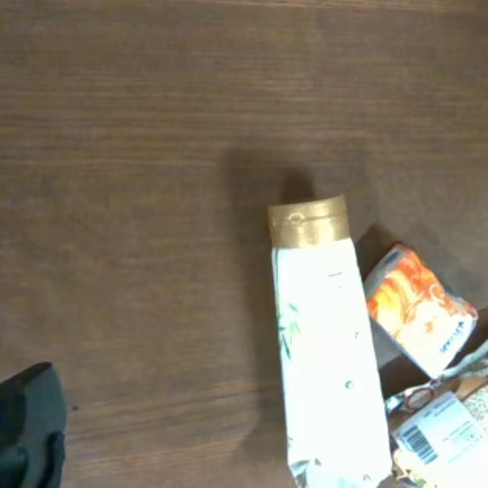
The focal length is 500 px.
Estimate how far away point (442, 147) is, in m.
0.356
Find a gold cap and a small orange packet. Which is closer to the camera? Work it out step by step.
Gold cap: pixel (308, 224), depth ≈ 28.8 cm
Small orange packet: pixel (428, 318), depth ≈ 32.5 cm
Depths: 28.8 < 32.5
Closer to the camera: gold cap
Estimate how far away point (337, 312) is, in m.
0.293
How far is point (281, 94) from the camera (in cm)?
32.9
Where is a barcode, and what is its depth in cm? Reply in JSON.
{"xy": [414, 439], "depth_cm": 32.0}
